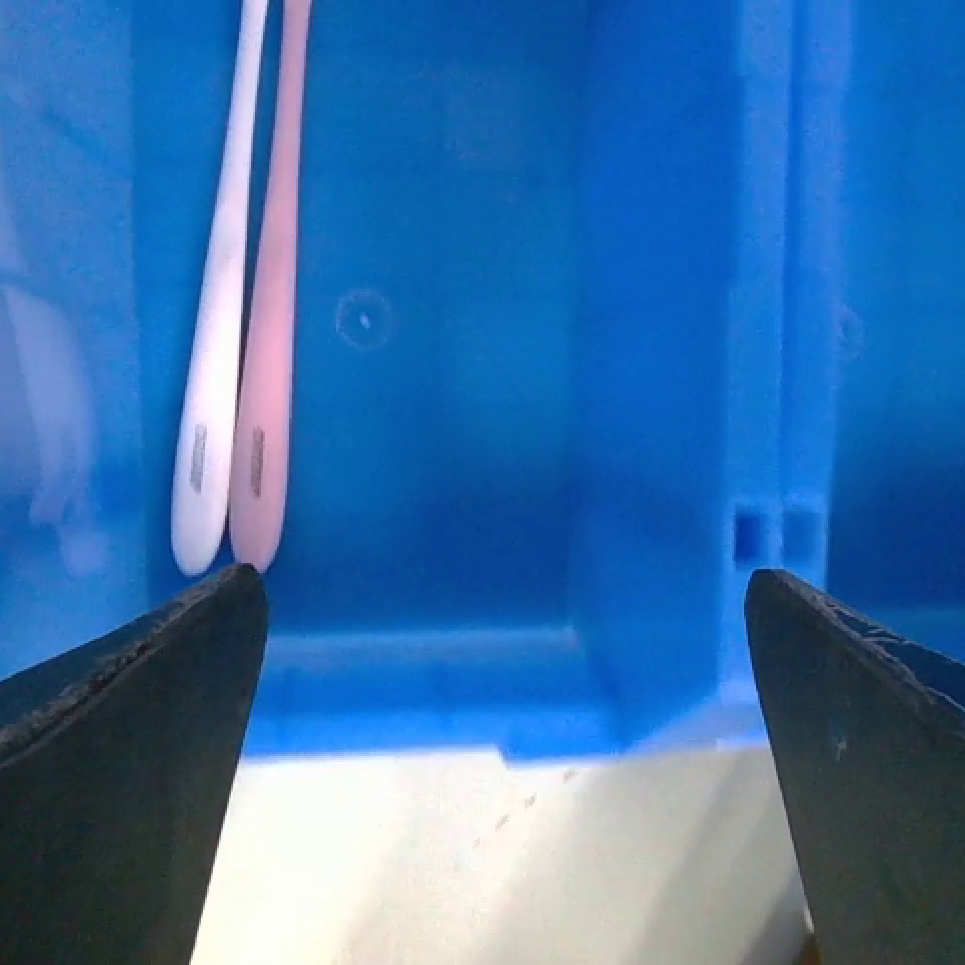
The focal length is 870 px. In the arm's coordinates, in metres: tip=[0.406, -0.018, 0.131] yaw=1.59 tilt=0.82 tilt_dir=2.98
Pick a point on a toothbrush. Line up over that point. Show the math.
Toothbrush: pixel (214, 370)
Where the gripper would land: (435, 522)
Error right in the image ≈ -0.062 m
Error up in the image ≈ 0.045 m
Image right, in the arm's axes = (cos(yaw), sin(yaw)) = (cos(1.59), sin(1.59)) = (-0.019, 1.000)
Image up, in the arm's axes = (-sin(yaw), cos(yaw)) = (-1.000, -0.019)
Move = error right × image right + error up × image up = -0.062 × (-0.019, 1.000) + 0.045 × (-1.000, -0.019) = (-0.044, -0.063) m
New position = tip + move = (0.406, -0.018) + (-0.044, -0.063) = (0.362, -0.081) m
Length of the move = √((-0.044)² + (-0.063)²) = 0.077 m
Lined up to begin with (within 0.02 m)? 0.077 ≥ 0.02, so no
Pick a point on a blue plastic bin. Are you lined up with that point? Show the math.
Blue plastic bin: pixel (865, 302)
Where the gripper would land: (435, 522)
Error right in the image ≈ 0.147 m
Error up in the image ≈ 0.070 m
Image right, in the arm's axes = (cos(yaw), sin(yaw)) = (cos(1.59), sin(1.59)) = (-0.019, 1.000)
Image up, in the arm's axes = (-sin(yaw), cos(yaw)) = (-1.000, -0.019)
Move = error right × image right + error up × image up = 0.147 × (-0.019, 1.000) + 0.070 × (-1.000, -0.019) = (-0.073, 0.146) m
New position = tip + move = (0.406, -0.018) + (-0.073, 0.146) = (0.333, 0.128) m
Length of the move = √((-0.073)² + 0.146²) = 0.163 m
Lined up (within 0.02 m)? 0.163 ≥ 0.02, so no
